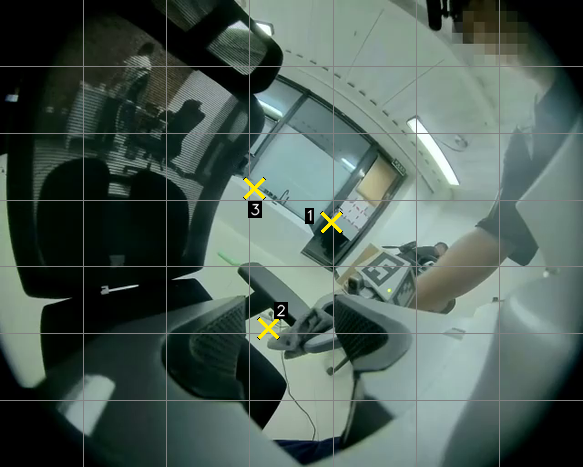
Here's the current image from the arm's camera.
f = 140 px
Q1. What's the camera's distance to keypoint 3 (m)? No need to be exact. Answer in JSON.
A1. {"result_m": 2.3}

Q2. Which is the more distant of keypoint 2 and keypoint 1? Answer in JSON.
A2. {"result": "keypoint 1"}

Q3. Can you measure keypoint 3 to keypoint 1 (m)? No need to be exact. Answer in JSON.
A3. {"result_m": 1.6}

